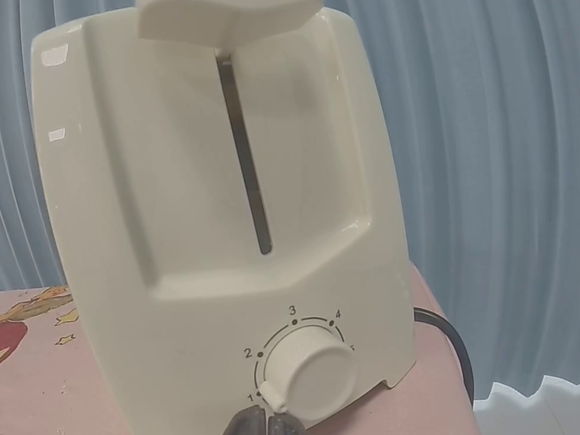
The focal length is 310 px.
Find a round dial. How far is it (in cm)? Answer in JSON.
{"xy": [309, 366], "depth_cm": 8.5}
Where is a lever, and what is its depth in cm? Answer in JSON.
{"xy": [230, 3], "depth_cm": 5.5}
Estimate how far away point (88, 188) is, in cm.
7.1
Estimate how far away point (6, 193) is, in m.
1.089
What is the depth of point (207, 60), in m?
0.077
